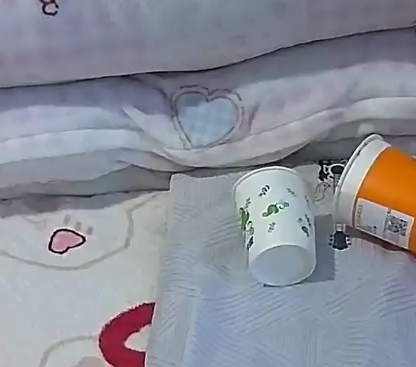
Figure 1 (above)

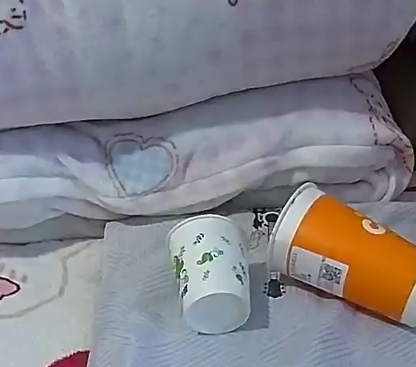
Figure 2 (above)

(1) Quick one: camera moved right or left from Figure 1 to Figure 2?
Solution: right
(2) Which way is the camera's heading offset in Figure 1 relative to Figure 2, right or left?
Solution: left
